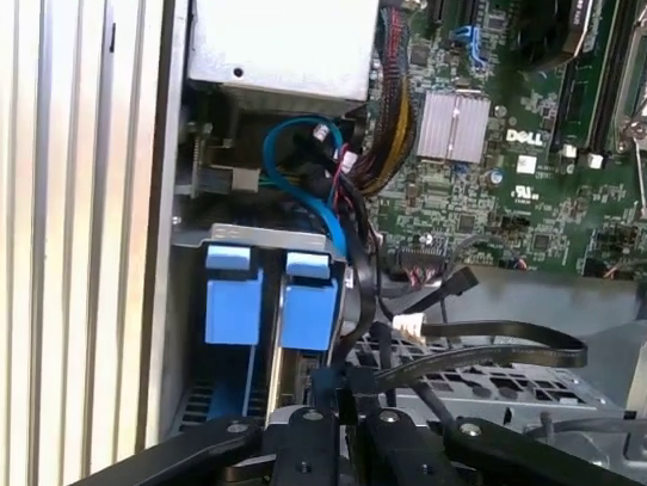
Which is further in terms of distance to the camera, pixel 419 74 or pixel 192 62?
pixel 419 74

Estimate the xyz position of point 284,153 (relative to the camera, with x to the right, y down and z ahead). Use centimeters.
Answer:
(-2.1, -4.8, 25.3)

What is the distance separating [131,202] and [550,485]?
298 mm

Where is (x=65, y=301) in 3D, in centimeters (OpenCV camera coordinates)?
(-18.4, 4.2, 32.6)

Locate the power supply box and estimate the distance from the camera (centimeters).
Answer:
[279, 22], 15.8 centimeters

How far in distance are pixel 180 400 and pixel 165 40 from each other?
0.198m

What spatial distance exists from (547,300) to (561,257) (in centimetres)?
3.8

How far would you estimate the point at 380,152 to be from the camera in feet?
0.817

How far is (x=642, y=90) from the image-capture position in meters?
0.325

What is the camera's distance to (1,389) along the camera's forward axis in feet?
1.086

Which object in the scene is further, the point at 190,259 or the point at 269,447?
the point at 190,259

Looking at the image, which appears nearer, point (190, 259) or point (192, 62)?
point (192, 62)

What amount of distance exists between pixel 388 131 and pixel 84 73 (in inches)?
8.16

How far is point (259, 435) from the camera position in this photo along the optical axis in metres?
0.111

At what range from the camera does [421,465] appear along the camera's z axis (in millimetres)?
94

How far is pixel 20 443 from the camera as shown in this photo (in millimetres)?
341

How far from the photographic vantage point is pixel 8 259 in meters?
0.315

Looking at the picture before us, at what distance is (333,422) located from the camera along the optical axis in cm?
11.5
